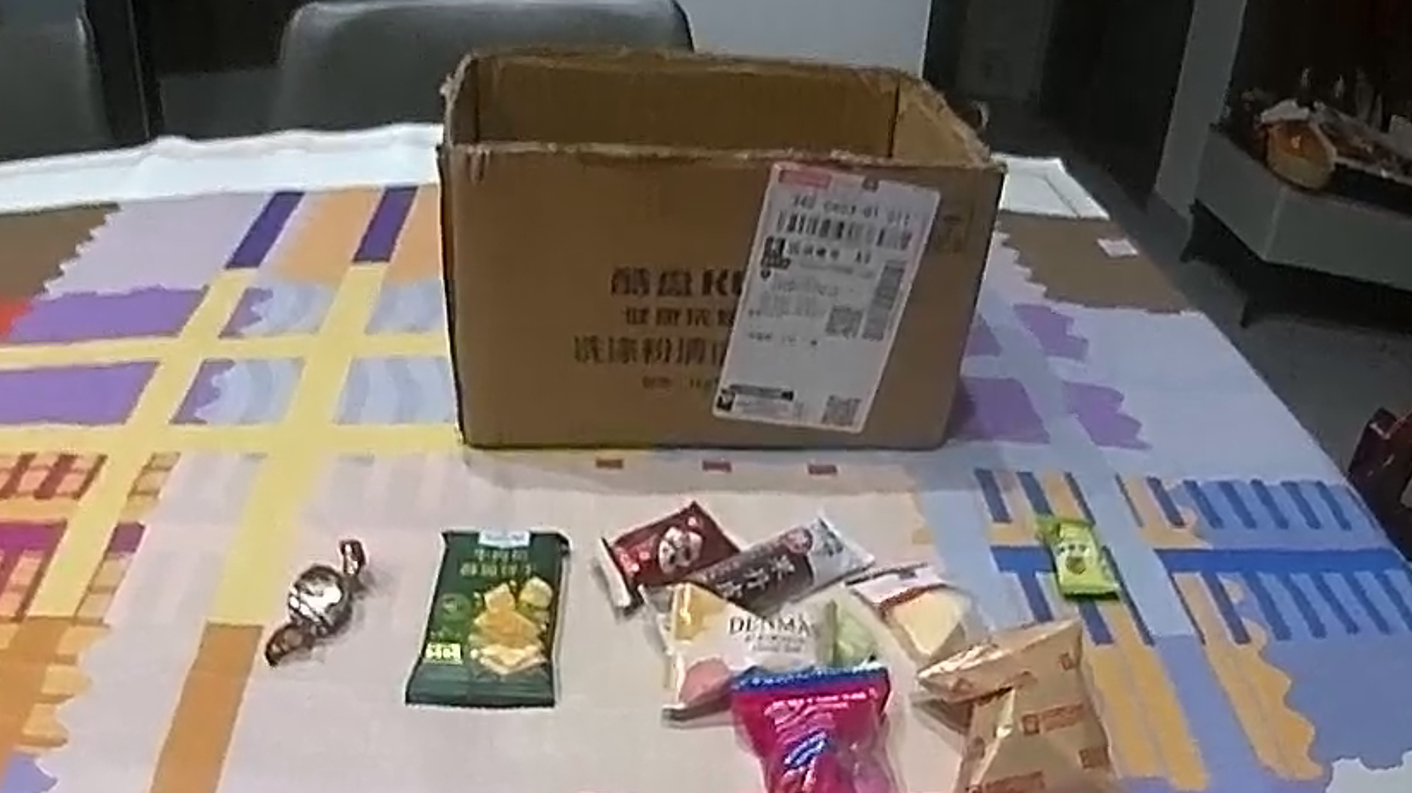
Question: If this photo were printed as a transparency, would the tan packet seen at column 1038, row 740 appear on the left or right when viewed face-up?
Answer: right

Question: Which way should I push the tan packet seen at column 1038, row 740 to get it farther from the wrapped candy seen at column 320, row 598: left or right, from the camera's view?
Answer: right

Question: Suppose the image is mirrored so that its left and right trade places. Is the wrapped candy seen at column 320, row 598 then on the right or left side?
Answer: right

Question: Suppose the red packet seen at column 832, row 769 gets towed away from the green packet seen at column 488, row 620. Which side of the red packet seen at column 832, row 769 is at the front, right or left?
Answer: right

